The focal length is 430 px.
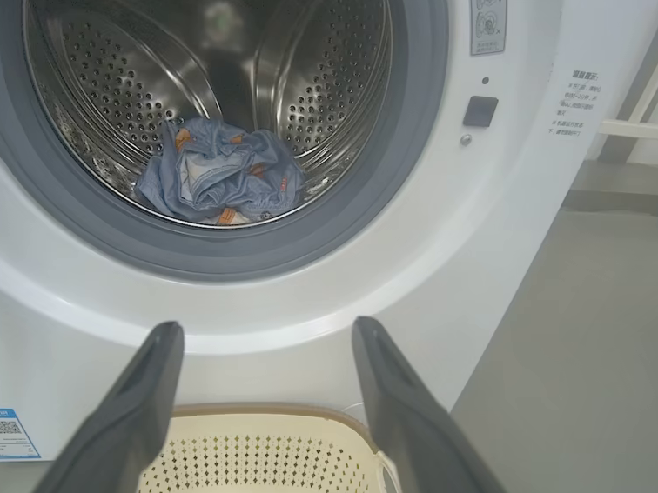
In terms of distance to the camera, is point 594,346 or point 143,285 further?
point 594,346

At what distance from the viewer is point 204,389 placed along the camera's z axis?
401 mm

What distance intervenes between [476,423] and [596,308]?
16.08 inches

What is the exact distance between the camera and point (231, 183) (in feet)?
1.434

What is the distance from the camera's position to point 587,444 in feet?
1.930

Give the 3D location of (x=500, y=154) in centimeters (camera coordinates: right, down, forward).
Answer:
(12.5, -6.7, 32.8)

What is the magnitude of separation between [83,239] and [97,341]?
9.3 cm

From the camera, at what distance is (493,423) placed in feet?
1.945

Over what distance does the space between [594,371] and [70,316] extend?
741 mm

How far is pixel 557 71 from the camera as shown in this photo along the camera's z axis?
290mm

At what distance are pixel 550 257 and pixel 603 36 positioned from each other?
0.757 m

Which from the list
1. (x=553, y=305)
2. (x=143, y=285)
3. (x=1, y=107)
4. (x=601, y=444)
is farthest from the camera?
(x=553, y=305)

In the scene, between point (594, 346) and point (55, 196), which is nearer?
point (55, 196)

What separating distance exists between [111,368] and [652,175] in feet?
5.077

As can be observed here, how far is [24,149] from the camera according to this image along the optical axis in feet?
0.850

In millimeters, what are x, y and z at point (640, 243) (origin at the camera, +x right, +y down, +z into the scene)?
(730, -6, 1071)

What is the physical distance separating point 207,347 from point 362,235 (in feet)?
0.557

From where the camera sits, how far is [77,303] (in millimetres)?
332

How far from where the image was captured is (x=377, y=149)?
1.077ft

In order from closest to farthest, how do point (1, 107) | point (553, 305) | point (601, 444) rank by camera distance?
point (1, 107), point (601, 444), point (553, 305)

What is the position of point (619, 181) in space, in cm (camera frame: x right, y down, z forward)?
(80.6, -18.1, 126.8)

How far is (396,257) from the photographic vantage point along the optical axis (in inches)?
14.55

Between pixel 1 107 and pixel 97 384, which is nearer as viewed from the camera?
pixel 1 107
